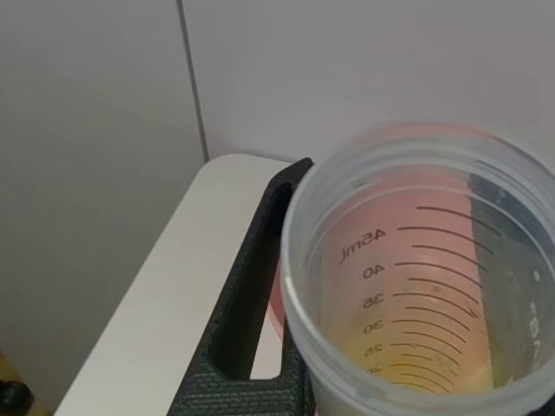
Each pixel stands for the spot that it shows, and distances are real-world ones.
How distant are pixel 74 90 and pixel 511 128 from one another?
1.114ft

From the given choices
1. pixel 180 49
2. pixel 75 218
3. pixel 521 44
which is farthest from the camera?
pixel 75 218

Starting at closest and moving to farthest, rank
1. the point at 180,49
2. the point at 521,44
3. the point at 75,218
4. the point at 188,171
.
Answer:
the point at 521,44 → the point at 180,49 → the point at 188,171 → the point at 75,218

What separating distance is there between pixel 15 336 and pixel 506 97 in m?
0.822

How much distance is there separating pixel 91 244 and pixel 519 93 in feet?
1.577

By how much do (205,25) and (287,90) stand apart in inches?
2.79

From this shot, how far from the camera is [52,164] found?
61.3 cm

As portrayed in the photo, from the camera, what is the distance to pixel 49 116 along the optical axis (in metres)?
0.562

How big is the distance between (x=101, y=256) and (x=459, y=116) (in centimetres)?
44.3

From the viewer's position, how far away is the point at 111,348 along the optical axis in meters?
0.418

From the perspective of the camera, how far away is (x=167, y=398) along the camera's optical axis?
0.391 metres

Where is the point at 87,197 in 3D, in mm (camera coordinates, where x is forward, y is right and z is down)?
(638, -181, -11)

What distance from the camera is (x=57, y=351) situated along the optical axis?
3.160ft

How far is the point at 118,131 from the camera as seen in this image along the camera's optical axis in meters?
0.549

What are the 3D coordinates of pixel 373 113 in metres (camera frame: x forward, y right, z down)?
(0.444, 0.068, -0.067)

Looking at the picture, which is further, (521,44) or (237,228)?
(237,228)

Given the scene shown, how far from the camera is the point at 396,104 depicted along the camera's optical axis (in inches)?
16.98

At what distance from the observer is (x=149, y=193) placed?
60.1 cm

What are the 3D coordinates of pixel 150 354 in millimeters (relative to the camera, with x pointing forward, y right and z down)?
(413, -78, 92)

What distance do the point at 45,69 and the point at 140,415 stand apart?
0.937ft

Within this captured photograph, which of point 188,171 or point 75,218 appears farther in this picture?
point 75,218

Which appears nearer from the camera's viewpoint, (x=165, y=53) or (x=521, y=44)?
(x=521, y=44)

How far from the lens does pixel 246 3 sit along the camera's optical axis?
1.352ft
